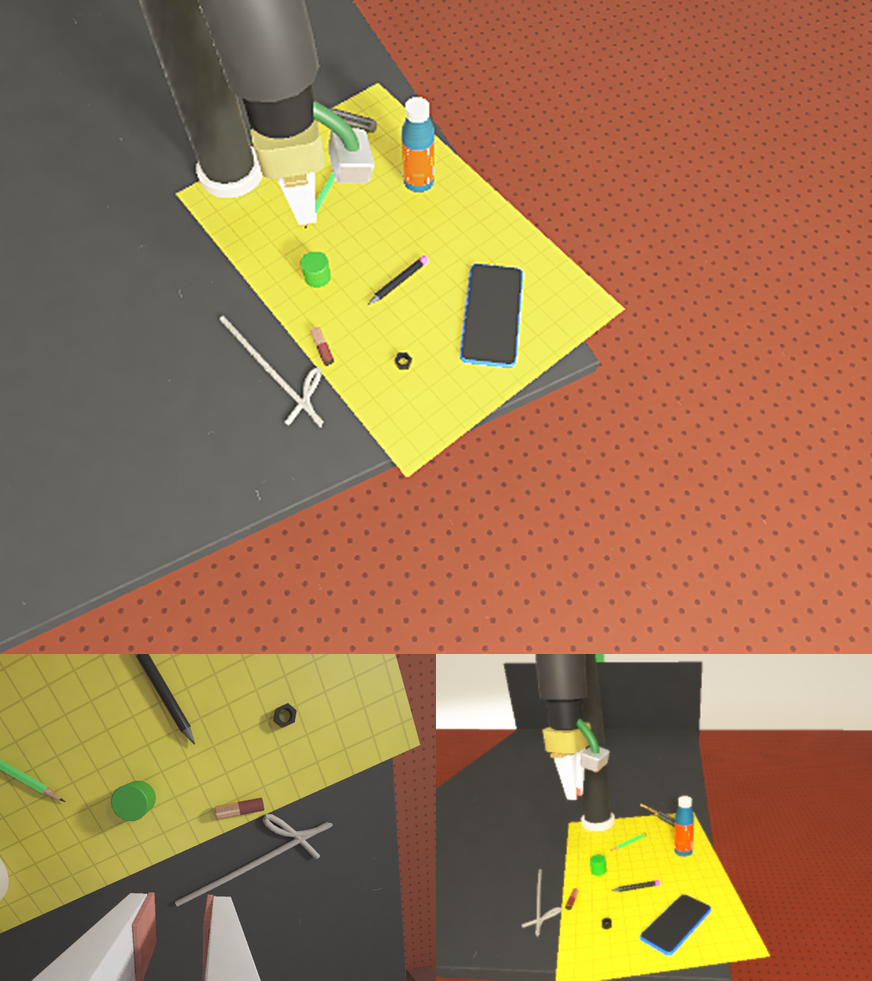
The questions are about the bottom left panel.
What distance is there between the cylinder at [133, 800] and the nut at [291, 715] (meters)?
0.173 m
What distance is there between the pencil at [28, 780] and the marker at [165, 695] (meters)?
0.166 m
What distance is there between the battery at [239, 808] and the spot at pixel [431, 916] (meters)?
1.612 m
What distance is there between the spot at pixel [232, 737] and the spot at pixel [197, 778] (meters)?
0.055 m
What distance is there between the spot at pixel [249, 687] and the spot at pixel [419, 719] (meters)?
1.229 m
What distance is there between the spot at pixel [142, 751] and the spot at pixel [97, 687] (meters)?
0.072 m
